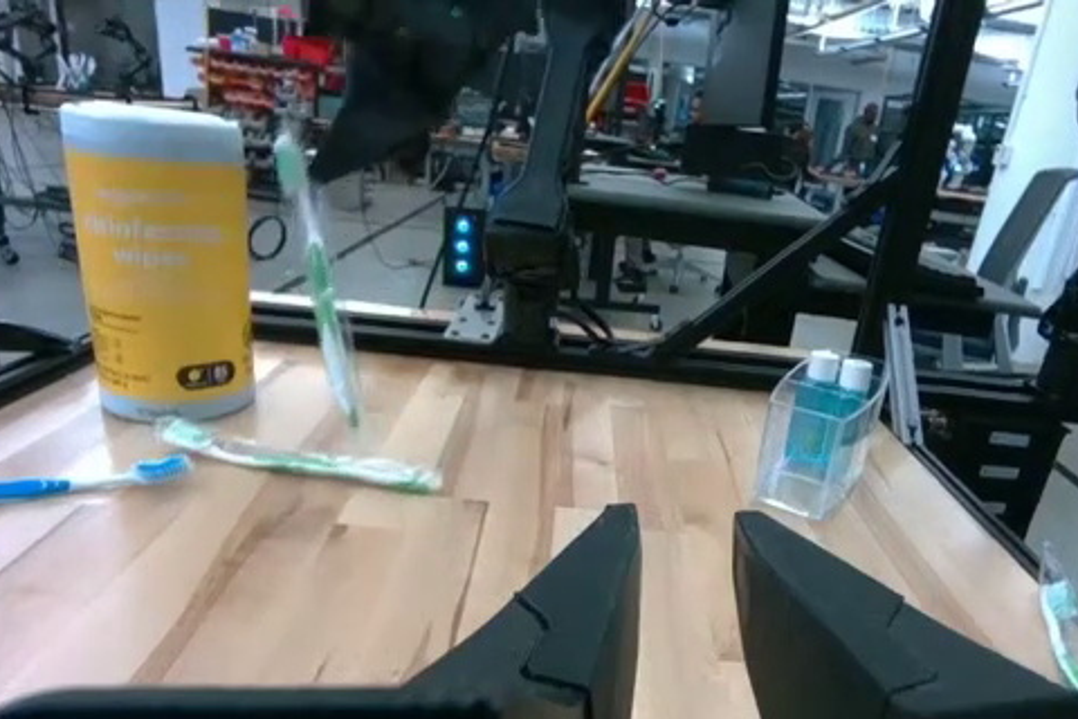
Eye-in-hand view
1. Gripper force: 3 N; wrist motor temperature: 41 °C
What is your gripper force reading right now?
3 N
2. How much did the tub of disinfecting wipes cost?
I can't tell from the photo.
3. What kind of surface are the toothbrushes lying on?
A light wooden tabletop.
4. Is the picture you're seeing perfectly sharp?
No, it's a bit blurry.
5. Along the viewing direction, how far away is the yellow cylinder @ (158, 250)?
~431 millimeters.
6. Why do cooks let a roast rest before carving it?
Resting lets the meat hold on to more of its juices when it's cut.
